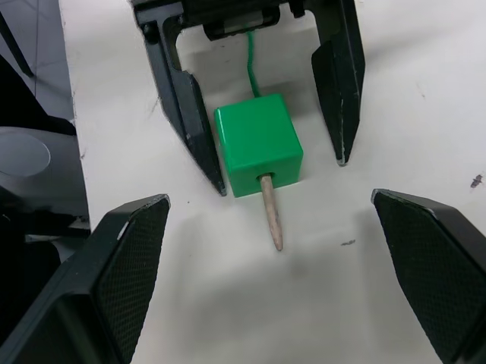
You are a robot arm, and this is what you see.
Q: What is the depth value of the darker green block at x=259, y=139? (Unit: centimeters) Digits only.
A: 11
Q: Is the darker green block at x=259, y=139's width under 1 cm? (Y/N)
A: N
